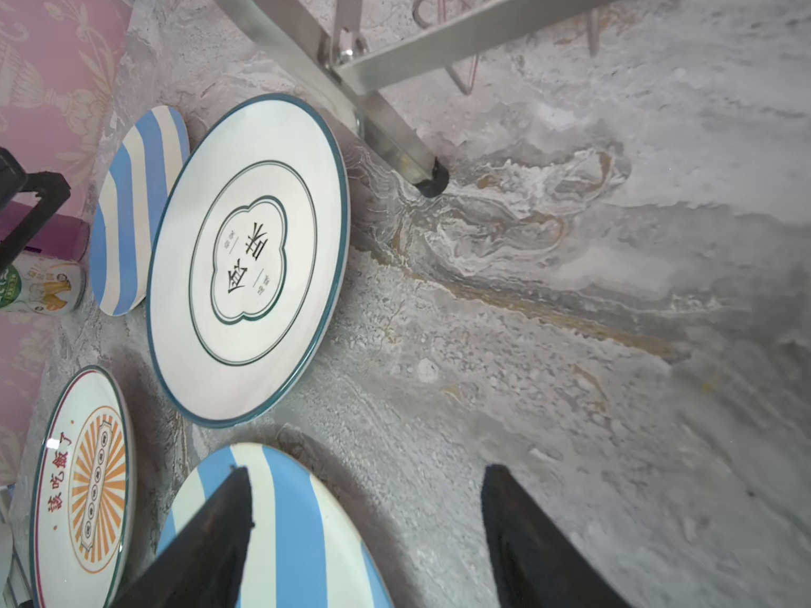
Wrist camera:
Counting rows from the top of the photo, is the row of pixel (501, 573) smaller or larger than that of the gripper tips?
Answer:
larger
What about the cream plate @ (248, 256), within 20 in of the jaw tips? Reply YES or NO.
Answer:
YES
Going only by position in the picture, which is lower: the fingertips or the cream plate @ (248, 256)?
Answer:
the fingertips
